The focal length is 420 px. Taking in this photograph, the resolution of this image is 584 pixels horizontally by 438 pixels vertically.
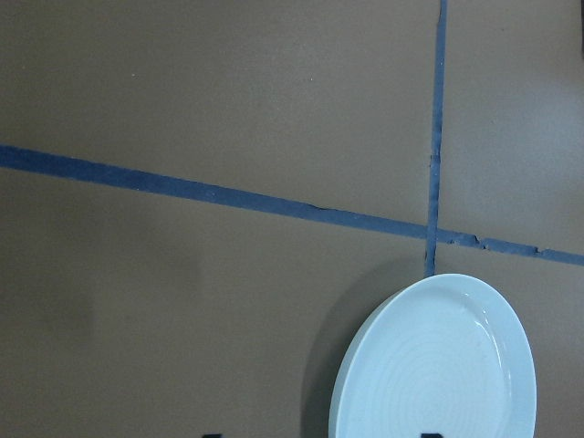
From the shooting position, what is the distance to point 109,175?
0.673 feet

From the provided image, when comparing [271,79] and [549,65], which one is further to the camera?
[549,65]

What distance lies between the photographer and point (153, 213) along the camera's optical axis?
8.43 inches

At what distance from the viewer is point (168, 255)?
21.7cm

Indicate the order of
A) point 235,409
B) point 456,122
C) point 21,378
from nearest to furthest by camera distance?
point 21,378
point 235,409
point 456,122

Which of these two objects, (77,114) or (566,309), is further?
(566,309)

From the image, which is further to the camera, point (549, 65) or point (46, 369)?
point (549, 65)

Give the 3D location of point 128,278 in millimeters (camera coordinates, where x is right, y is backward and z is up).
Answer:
(-80, -207, -28)

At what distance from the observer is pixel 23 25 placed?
0.191 meters

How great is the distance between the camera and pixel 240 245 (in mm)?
236

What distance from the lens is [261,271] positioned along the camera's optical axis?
9.50 inches

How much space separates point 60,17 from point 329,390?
0.246 meters

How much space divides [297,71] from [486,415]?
286 millimetres

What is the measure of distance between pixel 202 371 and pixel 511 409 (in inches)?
9.95

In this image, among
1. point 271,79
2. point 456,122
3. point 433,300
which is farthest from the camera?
point 456,122

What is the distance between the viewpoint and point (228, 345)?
9.04 inches

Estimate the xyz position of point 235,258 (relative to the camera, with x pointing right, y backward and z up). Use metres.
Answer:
(-0.031, -0.234, -0.020)

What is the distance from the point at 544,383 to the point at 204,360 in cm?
30.5

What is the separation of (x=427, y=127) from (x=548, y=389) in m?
0.254

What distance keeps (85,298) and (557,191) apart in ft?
1.295

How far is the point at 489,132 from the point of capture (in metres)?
0.346

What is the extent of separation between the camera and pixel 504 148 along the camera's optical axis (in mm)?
355

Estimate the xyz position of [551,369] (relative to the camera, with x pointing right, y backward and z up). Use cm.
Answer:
(22.7, -37.0, -12.9)
